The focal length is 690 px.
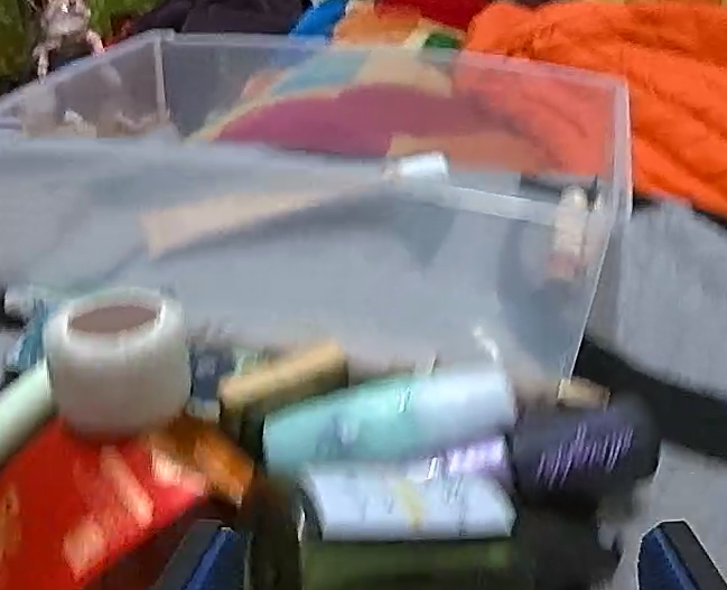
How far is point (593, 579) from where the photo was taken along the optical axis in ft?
0.536

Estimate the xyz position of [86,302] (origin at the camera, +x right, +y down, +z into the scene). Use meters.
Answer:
(-0.077, 0.001, 0.181)

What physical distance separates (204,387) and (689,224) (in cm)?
22.9

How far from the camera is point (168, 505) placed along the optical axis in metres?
0.153

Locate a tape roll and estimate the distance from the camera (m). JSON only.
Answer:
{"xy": [120, 347], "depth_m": 0.161}

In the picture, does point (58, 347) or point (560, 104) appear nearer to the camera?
point (58, 347)

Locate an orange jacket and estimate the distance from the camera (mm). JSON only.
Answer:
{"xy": [718, 110], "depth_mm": 514}

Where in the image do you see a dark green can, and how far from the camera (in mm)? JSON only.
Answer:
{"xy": [381, 582], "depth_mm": 121}

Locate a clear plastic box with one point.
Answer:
(282, 179)

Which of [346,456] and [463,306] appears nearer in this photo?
[346,456]

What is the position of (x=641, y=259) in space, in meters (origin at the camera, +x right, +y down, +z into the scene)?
(0.126, -0.018, 0.297)

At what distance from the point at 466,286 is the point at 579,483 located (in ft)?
0.219

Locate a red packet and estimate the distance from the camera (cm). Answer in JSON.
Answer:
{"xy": [2, 558], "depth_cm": 15.4}

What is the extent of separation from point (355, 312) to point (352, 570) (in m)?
0.112

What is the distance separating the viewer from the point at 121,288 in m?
0.251

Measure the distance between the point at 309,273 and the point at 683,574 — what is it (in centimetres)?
15.3

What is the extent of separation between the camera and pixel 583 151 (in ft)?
1.058

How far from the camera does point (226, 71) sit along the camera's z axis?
1.181 feet

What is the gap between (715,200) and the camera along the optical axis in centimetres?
47.3

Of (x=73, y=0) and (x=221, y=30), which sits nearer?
(x=221, y=30)

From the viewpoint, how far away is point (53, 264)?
0.844 feet

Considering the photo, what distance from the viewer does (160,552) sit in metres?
0.152
